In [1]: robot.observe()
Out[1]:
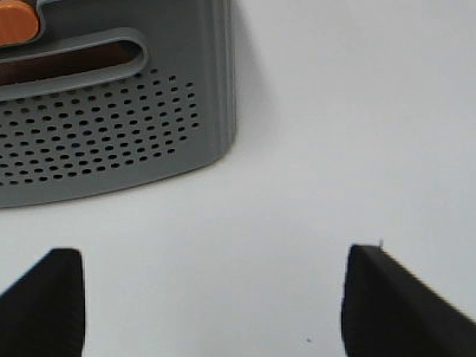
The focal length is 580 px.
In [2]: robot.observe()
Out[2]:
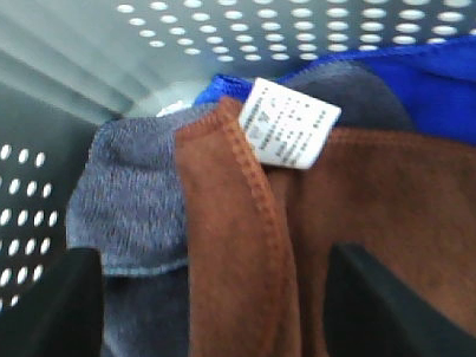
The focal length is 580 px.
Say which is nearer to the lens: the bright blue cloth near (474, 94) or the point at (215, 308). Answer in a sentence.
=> Comparing how far the bright blue cloth near (474, 94) and the point at (215, 308) are from the camera, the nearer is the point at (215, 308).
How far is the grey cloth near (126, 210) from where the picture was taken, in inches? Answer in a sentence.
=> The grey cloth near (126, 210) lies at roughly 7.6 inches from the camera.
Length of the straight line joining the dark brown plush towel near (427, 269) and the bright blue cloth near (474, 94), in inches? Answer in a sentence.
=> The distance separating the dark brown plush towel near (427, 269) and the bright blue cloth near (474, 94) is roughly 2.6 inches.
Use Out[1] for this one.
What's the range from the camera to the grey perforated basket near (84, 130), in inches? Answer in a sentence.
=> The camera sees the grey perforated basket near (84, 130) at a depth of 15.0 inches.
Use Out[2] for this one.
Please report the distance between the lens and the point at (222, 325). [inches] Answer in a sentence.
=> The distance from the camera to the point at (222, 325) is 5.3 inches.
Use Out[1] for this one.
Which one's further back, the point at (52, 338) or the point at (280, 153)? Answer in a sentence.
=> Of the point at (52, 338) and the point at (280, 153), the one farther from the camera is the point at (280, 153).
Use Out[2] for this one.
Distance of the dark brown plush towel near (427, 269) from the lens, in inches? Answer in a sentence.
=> The camera sees the dark brown plush towel near (427, 269) at a depth of 6.2 inches.
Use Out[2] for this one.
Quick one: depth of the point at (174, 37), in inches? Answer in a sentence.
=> The distance from the camera to the point at (174, 37) comes out to 7.6 inches.
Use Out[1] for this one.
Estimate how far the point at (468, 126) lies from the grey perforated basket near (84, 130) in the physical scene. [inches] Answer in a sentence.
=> The distance from the grey perforated basket near (84, 130) to the point at (468, 126) is 11.8 inches.
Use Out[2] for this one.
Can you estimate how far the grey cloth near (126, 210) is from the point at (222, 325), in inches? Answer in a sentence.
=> The distance separating the point at (222, 325) and the grey cloth near (126, 210) is roughly 2.8 inches.
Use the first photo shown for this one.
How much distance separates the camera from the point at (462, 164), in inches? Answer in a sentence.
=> Seen from the camera, the point at (462, 164) lies at a depth of 17.8 inches.
